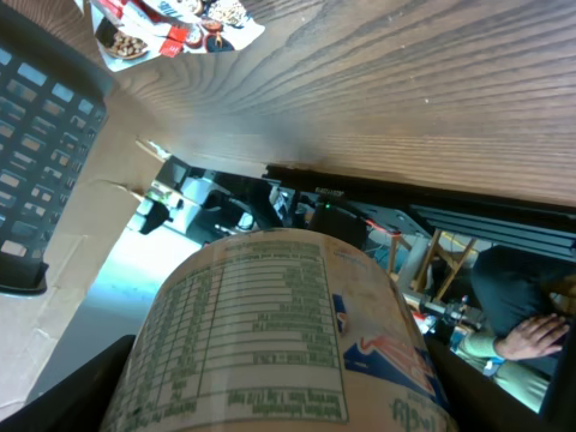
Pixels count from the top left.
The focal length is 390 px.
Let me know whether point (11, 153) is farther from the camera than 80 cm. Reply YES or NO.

NO

